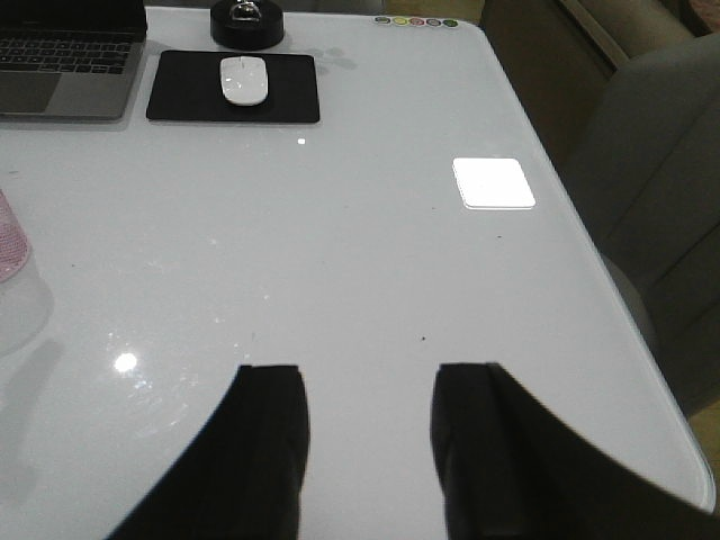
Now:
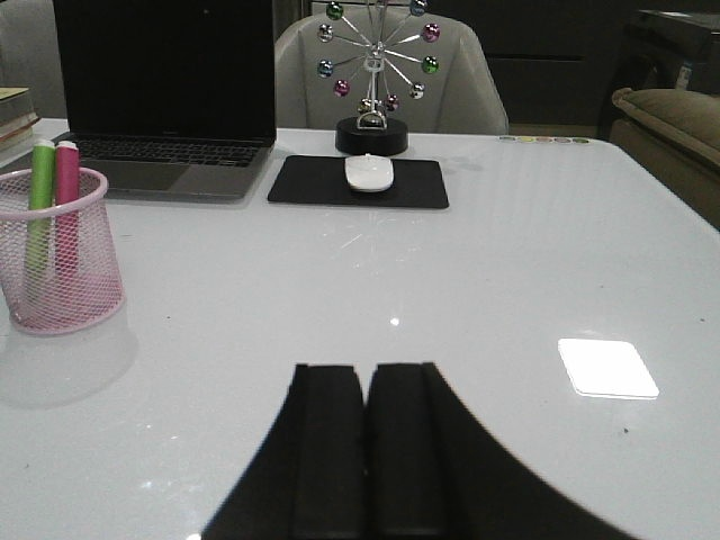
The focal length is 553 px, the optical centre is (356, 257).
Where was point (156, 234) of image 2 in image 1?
[43, 168]
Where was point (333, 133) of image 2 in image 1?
[207, 15]
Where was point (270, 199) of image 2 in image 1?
[150, 117]
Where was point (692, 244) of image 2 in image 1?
[516, 154]
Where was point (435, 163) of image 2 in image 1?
[310, 59]
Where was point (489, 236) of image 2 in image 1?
[353, 155]
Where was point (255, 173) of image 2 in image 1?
[131, 81]
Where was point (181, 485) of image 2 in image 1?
[111, 414]
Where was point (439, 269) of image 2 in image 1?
[307, 195]
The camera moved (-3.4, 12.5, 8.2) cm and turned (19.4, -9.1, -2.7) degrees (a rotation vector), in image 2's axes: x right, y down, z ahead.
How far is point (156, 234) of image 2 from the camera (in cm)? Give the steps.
Match in image 1: (43, 168)
Lens distortion: small
Without the rotation = (43, 168) rotated by (-19.4, 9.1, 2.7) degrees = (151, 345)
Parallax in y = 345 - 234 = 111 px
Pixels from centre = 345 - 257 = 88 px
Depth = (focal length × move down - pixels from centre × move ahead) / parallax = (553 × 12.5 - 88 × 8.2) / 111 = (6912.5 - 721.6) / 111 = 6190.9 / 111 = 55.8 cm
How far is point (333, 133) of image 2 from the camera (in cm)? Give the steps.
Match in image 1: (207, 15)
Lens distortion: small
Without the rotation = (207, 15) rotated by (-19.4, 9.1, 2.7) degrees = (313, 216)
Parallax in y = 216 - 133 = 83 px
Pixels from centre = 216 - 257 = -41 px
Depth = (focal length × move down - pixels from centre × move ahead) / parallax = (553 × 12.5 - (-41) × 8.2) / 83 = (6912.5 - (-336.2)) / 83 = 7248.7 / 83 = 87.3 cm
